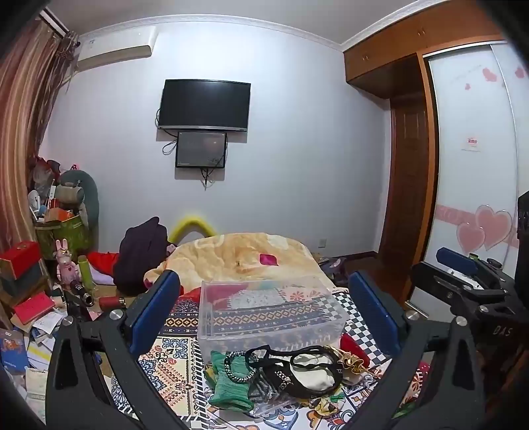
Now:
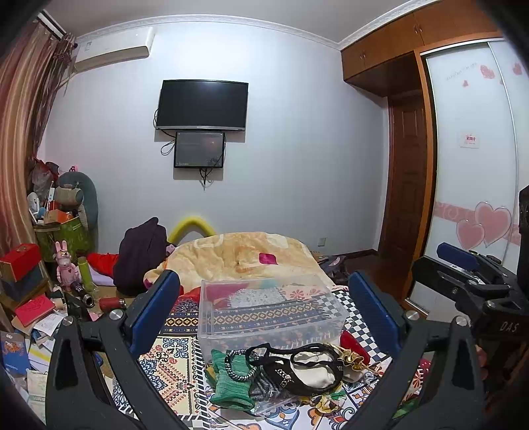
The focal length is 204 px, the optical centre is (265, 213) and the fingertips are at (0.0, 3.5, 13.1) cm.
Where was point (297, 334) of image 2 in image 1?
[297, 336]
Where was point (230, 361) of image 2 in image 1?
[230, 362]
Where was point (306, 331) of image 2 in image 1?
[305, 333]
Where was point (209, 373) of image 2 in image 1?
[208, 375]
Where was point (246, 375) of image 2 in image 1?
[246, 377]
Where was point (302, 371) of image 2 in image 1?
[301, 373]
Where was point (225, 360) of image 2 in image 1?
[224, 361]
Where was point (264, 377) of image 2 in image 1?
[264, 379]
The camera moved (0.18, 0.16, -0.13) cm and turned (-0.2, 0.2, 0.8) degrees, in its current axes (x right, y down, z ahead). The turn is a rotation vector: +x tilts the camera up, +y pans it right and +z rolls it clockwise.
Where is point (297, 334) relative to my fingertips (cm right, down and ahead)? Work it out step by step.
In image 1: (297, 336)
Lens distortion: too large to triangulate
Depth by eye ≈ 28.4 cm
Right of the camera ≈ 5.3 cm
Down from the camera ≈ 19.5 cm
From the fingertips = (right, down, depth) - fingertips = (5.3, 19.5, 28.4) - (0.0, 3.5, 13.1) = (5.3, 16.0, 15.3) cm
Between the fingers? no
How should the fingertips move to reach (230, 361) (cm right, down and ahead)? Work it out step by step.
In image 1: (230, 362)
Lens distortion: too large to triangulate
Depth by eye ≈ 22.3 cm
Right of the camera ≈ -4.7 cm
Down from the camera ≈ 20.3 cm
From the fingertips = (right, down, depth) - fingertips = (-4.7, 20.3, 22.3) - (0.0, 3.5, 13.1) = (-4.7, 16.8, 9.2) cm
Between the fingers? no
